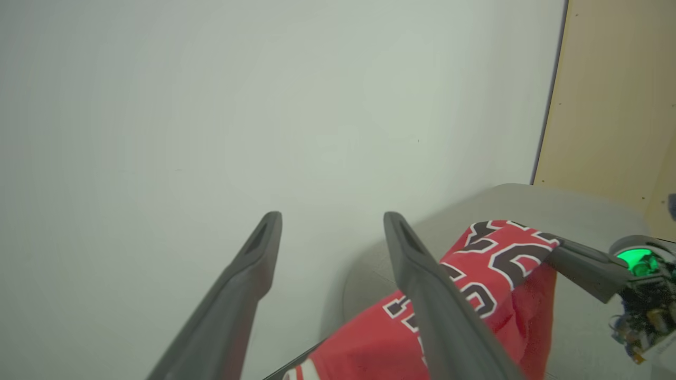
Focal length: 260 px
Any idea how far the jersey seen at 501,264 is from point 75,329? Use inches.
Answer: About 23 inches
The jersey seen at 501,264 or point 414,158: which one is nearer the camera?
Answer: The jersey seen at 501,264
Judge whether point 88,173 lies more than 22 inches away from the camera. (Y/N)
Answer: N
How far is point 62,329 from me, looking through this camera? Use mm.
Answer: About 355 millimeters
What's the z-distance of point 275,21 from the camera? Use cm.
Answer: About 45 centimeters
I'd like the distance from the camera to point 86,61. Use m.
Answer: About 0.31 meters
